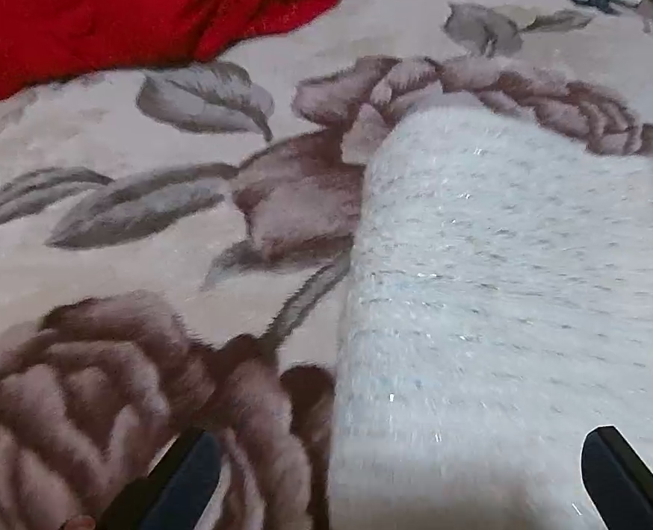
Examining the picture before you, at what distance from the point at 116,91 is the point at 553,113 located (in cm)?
54.1

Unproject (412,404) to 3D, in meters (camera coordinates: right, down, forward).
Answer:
(0.034, 0.057, 0.180)

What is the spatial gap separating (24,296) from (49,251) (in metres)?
0.050

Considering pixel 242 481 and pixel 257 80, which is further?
pixel 257 80

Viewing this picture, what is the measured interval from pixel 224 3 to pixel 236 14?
25mm

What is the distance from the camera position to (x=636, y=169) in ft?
0.787

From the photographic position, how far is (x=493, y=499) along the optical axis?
0.161 meters

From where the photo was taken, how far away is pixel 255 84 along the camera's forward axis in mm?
508

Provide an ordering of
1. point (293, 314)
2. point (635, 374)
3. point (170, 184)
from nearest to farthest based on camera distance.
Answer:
point (635, 374) → point (293, 314) → point (170, 184)

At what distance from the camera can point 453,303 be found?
0.658 ft

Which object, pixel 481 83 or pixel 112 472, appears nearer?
pixel 112 472

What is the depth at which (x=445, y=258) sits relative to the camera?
0.214m

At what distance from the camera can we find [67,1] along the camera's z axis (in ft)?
1.954

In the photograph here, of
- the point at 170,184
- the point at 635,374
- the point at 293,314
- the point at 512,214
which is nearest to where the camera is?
the point at 635,374

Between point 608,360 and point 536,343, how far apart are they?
0.121 ft

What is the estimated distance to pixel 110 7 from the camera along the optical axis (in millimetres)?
567

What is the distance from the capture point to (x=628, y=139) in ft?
1.367

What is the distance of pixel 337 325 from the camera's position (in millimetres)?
313

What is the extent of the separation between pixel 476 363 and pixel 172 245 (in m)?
0.272

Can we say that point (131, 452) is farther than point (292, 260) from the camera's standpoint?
No

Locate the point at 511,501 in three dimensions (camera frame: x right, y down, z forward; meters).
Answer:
(0.073, 0.096, 0.159)

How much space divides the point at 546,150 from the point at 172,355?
0.280m

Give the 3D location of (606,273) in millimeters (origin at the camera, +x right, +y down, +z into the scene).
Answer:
(140, 2, 202)
